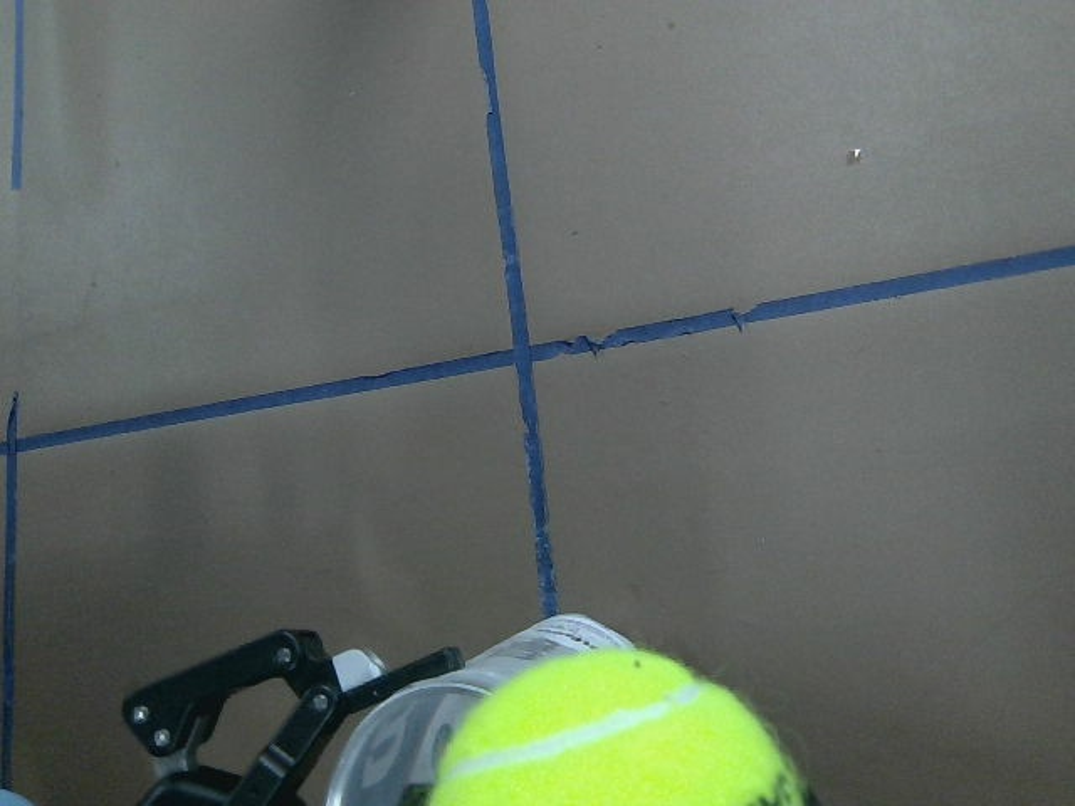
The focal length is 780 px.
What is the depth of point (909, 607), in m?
0.392
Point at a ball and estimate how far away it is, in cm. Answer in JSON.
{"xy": [602, 726], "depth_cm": 11.3}
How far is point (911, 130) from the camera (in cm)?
42.5
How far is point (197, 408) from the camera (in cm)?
53.3
